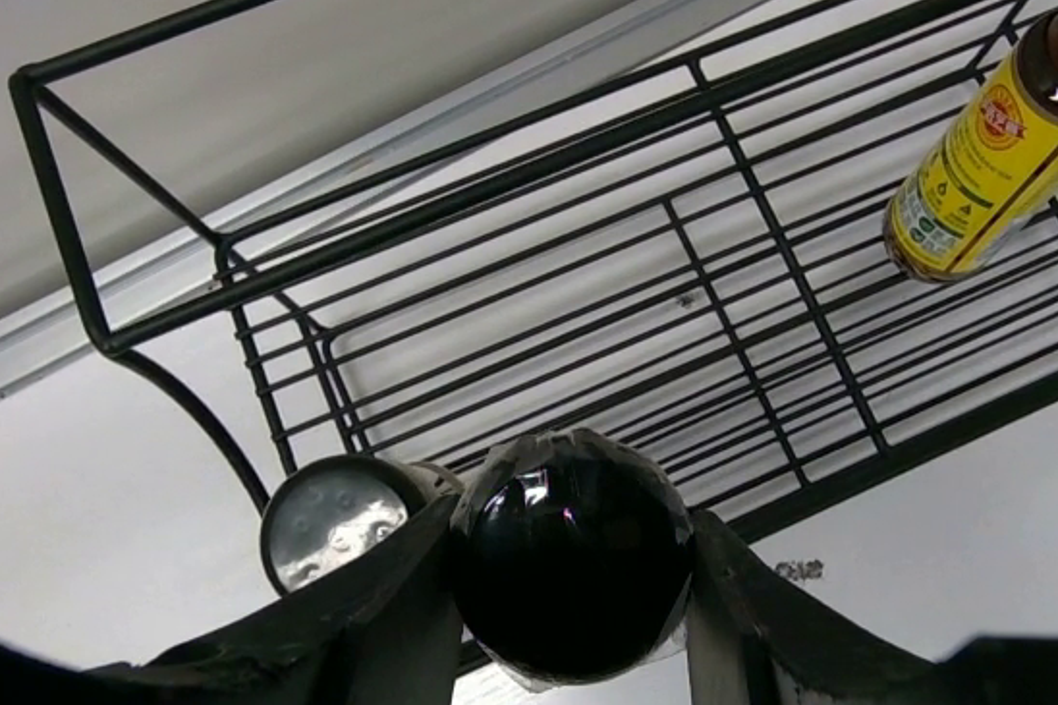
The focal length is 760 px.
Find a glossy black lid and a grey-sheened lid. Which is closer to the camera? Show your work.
Glossy black lid: at (570, 578), depth ≈ 12.1 cm
Grey-sheened lid: at (338, 520), depth ≈ 18.2 cm
Compare the depths: 12.1 < 18.2
Closer to the camera: glossy black lid
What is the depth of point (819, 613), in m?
0.091
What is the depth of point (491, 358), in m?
0.440
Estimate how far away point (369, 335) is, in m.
0.441
